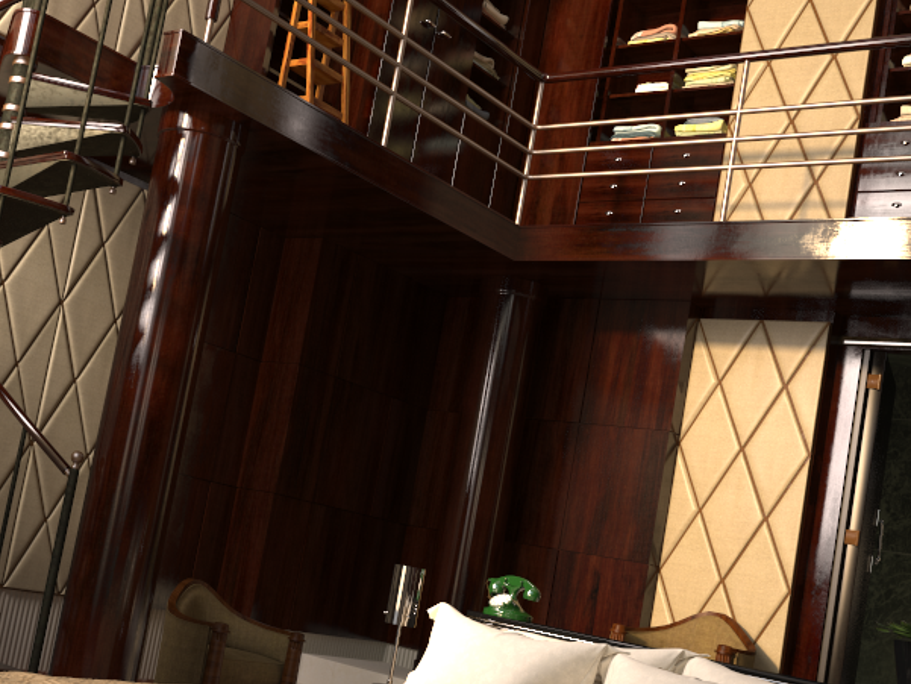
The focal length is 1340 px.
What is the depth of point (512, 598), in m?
4.098
